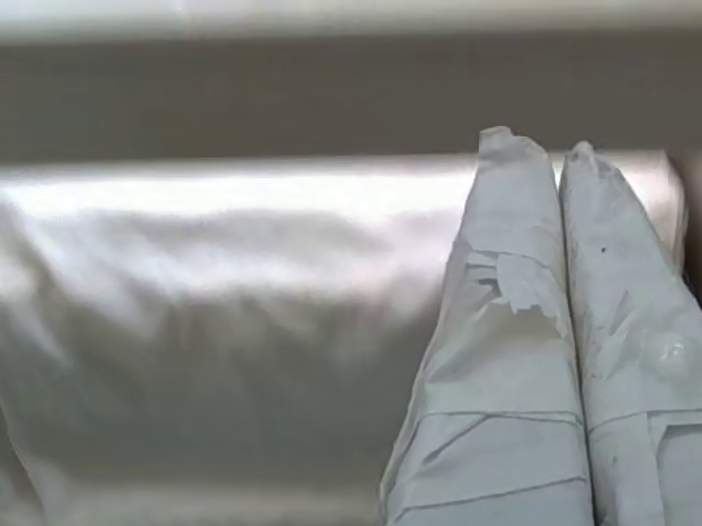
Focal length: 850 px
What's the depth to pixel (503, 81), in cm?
~52.7 centimetres
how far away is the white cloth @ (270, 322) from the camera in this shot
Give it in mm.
~835 millimetres
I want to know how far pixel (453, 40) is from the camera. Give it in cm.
~51.2 centimetres
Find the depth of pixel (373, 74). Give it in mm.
~535 millimetres
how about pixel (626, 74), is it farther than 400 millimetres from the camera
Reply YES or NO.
YES
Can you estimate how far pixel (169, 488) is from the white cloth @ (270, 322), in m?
~0.198 metres
